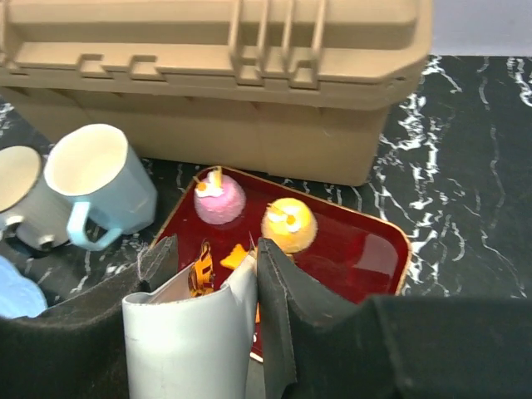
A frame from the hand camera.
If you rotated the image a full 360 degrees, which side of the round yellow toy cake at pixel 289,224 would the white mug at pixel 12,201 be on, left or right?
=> left
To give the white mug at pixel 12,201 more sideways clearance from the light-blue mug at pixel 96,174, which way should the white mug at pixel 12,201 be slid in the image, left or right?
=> left
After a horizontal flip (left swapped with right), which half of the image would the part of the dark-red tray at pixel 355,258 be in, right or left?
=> left
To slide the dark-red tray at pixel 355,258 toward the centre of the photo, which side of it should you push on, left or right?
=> right
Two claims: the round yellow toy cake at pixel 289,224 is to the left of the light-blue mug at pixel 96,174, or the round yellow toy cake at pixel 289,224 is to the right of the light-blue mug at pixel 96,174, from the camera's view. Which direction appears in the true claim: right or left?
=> right
